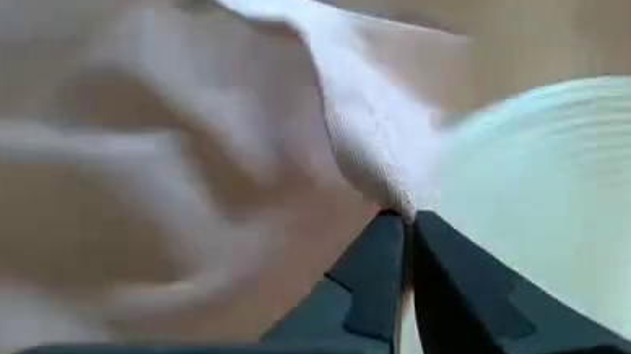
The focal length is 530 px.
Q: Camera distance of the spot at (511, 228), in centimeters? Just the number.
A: 22.6
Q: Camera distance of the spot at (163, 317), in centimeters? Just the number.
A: 20.0
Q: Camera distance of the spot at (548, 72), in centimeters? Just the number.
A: 23.4
